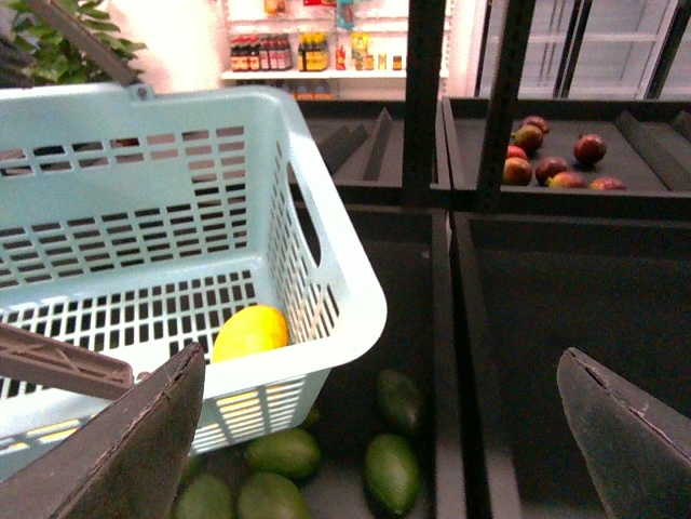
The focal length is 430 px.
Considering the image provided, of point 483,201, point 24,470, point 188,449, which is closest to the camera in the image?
point 24,470

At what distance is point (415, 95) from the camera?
2.096ft

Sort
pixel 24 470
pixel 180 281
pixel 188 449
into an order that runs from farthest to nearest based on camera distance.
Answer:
pixel 180 281 → pixel 188 449 → pixel 24 470

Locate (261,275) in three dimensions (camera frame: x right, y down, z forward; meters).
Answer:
(-0.095, 0.012, 0.486)

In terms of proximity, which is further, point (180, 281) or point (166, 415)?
point (180, 281)

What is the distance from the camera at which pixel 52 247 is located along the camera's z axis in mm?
417

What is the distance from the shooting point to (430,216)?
798 millimetres

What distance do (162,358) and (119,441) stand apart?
38.6cm

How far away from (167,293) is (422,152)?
0.47 metres

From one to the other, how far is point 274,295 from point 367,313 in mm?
241

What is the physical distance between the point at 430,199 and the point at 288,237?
1.593ft

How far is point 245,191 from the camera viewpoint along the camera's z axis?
0.44 meters

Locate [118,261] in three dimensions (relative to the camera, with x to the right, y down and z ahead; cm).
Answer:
(-24.3, -0.4, 45.5)

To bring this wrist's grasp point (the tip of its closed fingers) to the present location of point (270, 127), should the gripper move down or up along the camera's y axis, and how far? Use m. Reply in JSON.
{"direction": "up", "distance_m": 0.149}

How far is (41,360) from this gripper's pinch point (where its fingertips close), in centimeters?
13.7

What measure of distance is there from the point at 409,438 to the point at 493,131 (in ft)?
1.75

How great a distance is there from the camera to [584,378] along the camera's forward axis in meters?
0.09

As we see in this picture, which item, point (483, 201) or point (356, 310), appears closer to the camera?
point (356, 310)

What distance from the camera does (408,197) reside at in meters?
0.77

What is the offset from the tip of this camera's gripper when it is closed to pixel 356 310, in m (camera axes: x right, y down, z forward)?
(-0.002, 0.002, 0.133)

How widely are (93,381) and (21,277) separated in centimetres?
33.9

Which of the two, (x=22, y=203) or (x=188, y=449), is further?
(x=22, y=203)

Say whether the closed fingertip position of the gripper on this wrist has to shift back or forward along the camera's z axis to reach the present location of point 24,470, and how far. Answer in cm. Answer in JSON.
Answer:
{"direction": "back", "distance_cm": 3.8}

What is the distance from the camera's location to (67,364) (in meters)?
0.17

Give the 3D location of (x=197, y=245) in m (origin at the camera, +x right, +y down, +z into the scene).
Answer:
(-0.165, -0.021, 0.475)

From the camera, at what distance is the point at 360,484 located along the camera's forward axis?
42.7cm

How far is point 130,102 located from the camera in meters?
0.36
